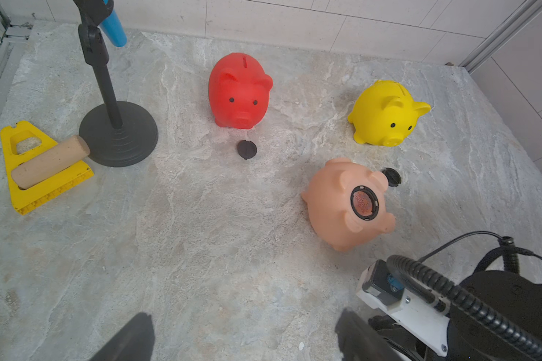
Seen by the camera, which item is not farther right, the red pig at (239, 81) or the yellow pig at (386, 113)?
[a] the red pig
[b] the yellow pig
a

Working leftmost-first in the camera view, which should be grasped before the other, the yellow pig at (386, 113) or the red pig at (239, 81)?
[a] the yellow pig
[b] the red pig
b

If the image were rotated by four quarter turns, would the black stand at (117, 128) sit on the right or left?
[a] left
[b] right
a

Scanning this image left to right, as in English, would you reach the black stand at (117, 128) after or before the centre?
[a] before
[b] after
a

